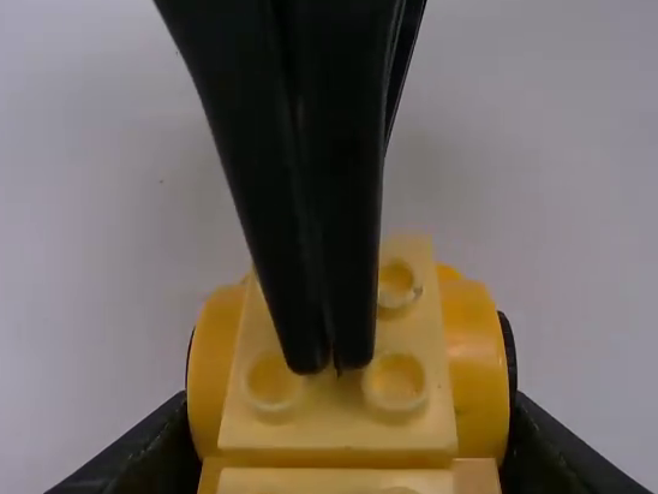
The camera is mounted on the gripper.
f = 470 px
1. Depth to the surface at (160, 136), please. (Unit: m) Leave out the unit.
0.174
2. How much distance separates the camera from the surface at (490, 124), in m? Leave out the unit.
0.164
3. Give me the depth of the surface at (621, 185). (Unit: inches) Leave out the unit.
5.6
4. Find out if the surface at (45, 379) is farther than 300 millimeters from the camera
No
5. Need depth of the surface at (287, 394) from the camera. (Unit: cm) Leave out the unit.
6.4
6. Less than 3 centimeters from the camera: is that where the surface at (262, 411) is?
No
